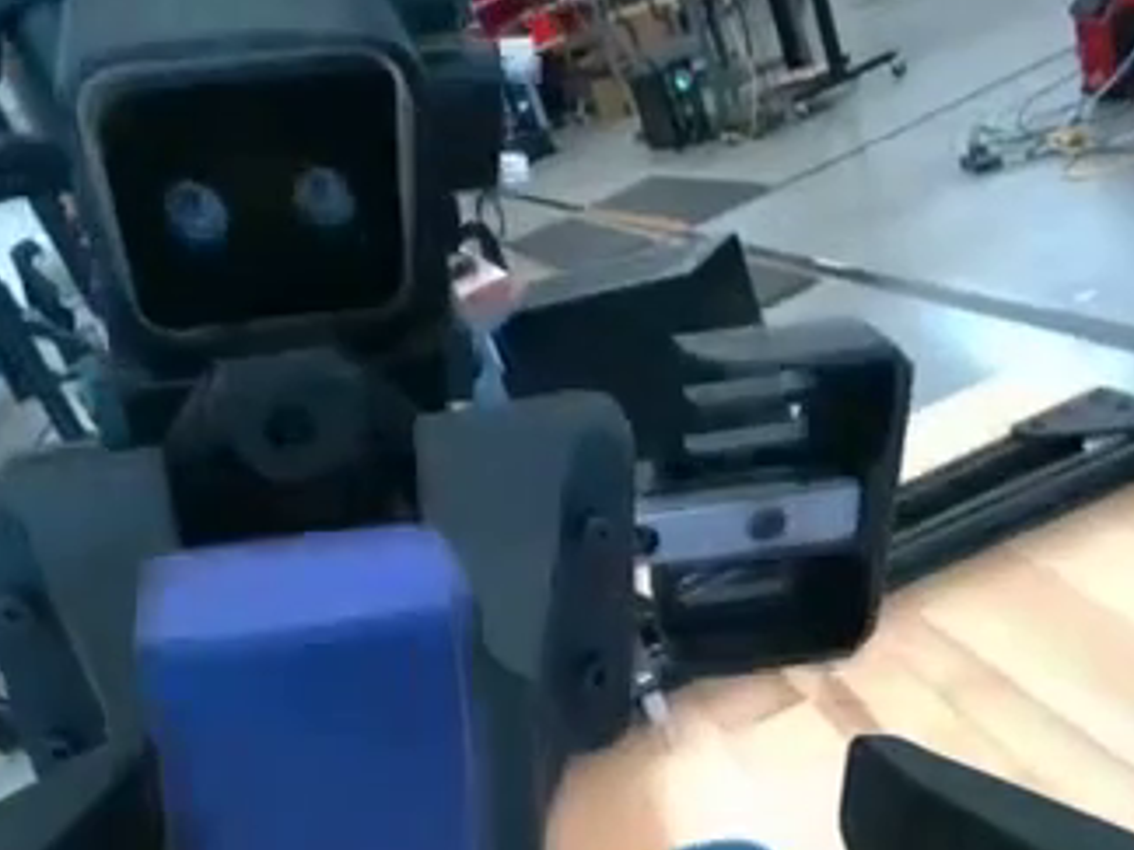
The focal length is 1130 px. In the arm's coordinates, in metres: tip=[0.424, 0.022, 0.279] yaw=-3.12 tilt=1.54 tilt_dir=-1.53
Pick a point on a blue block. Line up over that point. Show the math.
Blue block: at (302, 634)
Going straight down, the gripper lands at: (522, 781)
Offset right in the image ≈ -0.008 m
Offset up in the image ≈ -0.013 m, after correcting for the viewing angle (in raw pixels, the point is above the landing spot)
Image right, in the arm's axes = (cos(yaw), sin(yaw)) = (cos(-3.12), sin(-3.12)) = (-1.000, -0.022)
Image up, in the arm's axes = (-sin(yaw), cos(yaw)) = (0.022, -1.000)
Move = offset right × image right + offset up × image up = -0.008 × (-1.000, -0.022) + (-0.013) × (0.022, -1.000) = (0.008, 0.013) m
New position = tip + move = (0.424, 0.022) + (0.008, 0.013) = (0.432, 0.035) m
Distance to move = √(0.008² + 0.013²) = 0.015 m
Lined up to begin with (within 0.02 m)? 0.015 < 0.02, so yes
